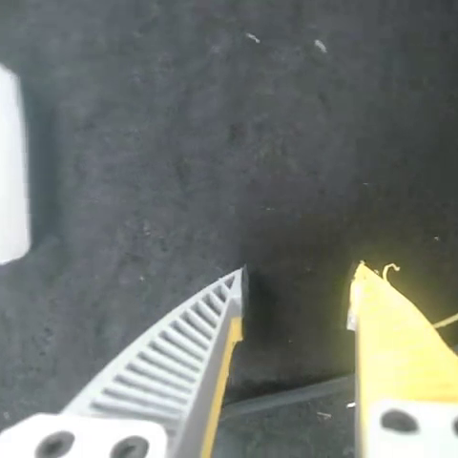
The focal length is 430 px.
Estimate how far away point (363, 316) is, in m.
0.105
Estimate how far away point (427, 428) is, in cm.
7.3
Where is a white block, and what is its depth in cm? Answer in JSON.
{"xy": [11, 145], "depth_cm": 11.8}
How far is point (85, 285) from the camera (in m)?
0.127
